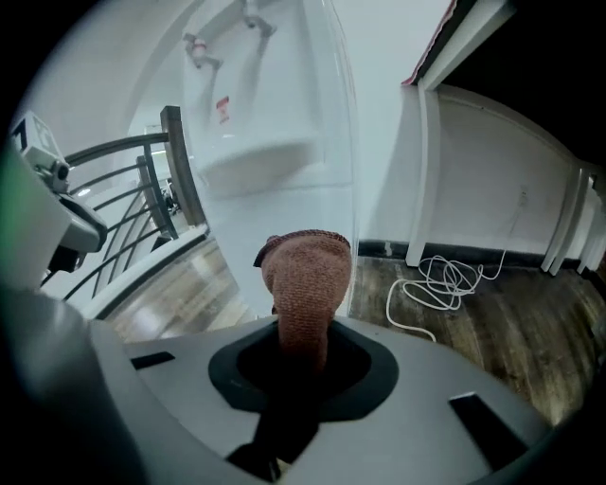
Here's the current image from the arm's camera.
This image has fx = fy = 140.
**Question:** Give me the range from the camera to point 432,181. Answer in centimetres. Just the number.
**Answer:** 36.4

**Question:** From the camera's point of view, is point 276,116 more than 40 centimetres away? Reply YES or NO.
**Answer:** NO

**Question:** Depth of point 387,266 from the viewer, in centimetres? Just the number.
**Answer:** 57.6

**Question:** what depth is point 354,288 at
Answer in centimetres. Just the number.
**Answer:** 51.2

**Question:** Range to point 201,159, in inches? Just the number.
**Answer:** 8.4

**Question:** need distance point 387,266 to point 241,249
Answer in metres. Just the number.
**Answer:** 0.584

